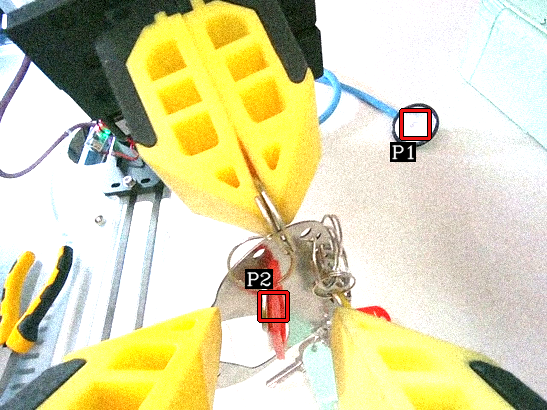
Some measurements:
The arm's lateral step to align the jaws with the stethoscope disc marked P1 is 0.143 metres to the right.
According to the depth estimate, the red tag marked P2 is 0.106 metres from the camera.
